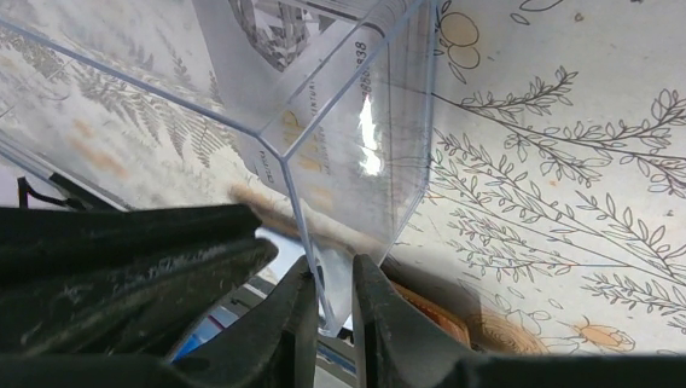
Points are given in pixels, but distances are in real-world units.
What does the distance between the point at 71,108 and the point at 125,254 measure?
275mm

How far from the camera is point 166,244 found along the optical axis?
0.13 metres

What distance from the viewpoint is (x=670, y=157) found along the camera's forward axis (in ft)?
0.40

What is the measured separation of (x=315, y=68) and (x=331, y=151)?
0.03m

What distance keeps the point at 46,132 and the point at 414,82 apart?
1.386ft

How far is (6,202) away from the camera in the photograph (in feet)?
2.51

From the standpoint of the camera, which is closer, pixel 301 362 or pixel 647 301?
pixel 301 362

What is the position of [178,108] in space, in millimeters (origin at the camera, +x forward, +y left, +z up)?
(256, 81, 42)

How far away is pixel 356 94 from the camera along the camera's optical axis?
12.5cm

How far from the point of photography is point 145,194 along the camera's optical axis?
41.4 cm

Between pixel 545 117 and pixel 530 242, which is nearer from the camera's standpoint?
pixel 545 117

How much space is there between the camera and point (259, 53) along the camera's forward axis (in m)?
0.13

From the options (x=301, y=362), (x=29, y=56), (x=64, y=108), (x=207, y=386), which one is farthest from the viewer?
(x=64, y=108)

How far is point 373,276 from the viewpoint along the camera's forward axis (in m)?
0.12

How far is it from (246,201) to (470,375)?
0.27m

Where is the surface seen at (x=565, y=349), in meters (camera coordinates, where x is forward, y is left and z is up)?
(0.219, -0.094, -0.065)

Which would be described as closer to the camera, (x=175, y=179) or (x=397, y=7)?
(x=397, y=7)

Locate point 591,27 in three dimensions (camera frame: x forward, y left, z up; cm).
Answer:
(10.9, -5.2, 3.5)

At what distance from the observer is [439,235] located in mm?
208

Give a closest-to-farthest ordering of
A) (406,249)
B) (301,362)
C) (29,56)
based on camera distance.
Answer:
(301,362) → (406,249) → (29,56)

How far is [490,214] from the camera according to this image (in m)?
0.18

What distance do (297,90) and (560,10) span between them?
0.06 meters
